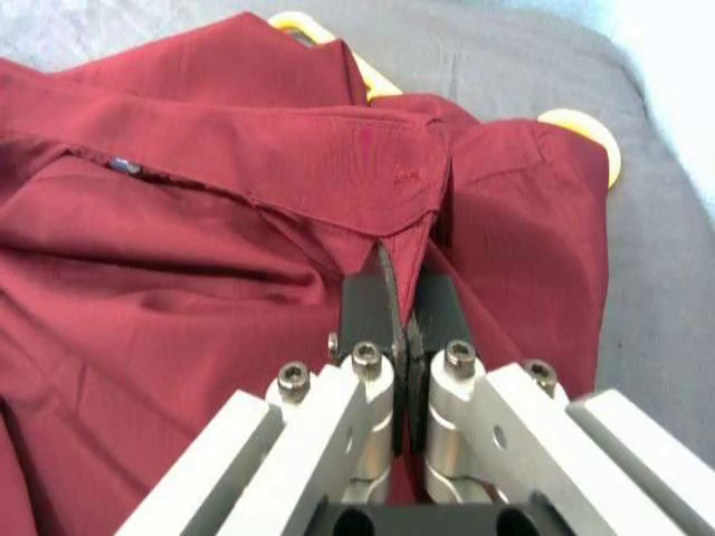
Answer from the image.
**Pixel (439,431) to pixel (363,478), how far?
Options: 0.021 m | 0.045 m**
0.021 m

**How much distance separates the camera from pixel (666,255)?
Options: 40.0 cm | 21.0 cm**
21.0 cm

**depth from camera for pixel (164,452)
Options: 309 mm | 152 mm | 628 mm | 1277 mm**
152 mm

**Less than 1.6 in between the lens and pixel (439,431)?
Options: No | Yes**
No

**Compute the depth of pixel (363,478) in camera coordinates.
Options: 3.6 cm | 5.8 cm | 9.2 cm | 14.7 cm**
9.2 cm

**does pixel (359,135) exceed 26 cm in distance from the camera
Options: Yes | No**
No

